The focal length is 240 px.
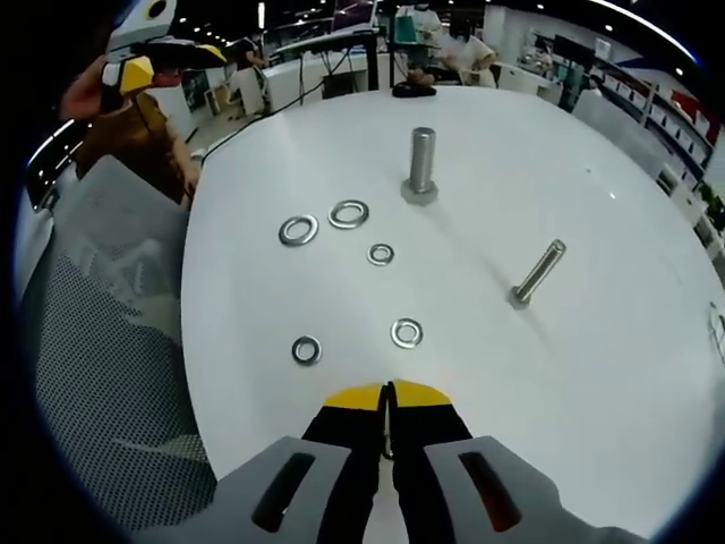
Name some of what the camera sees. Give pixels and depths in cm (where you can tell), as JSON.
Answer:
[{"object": "small washers", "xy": [407, 331], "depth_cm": 13.8}, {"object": "table", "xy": [634, 341]}]

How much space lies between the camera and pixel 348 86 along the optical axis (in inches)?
61.25

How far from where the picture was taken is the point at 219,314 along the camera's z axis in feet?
0.497

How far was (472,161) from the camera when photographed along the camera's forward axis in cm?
24.1

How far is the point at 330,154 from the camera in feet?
0.862

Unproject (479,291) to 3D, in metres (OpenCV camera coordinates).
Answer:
(0.072, 0.011, 0.148)

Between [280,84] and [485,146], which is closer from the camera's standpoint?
[485,146]

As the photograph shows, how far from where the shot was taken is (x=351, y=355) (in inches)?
5.20

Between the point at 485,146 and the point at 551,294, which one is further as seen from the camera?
the point at 485,146

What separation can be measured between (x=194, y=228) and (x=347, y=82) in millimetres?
2026

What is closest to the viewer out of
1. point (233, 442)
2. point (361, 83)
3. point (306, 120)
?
point (233, 442)

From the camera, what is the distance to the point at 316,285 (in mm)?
161

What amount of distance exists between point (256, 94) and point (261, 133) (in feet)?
10.215

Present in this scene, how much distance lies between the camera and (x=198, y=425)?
10.4 centimetres

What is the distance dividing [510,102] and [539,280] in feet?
2.102

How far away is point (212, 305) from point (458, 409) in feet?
0.602

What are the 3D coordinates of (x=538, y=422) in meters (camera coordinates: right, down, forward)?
(0.099, 0.087, 0.096)

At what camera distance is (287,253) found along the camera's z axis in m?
0.179
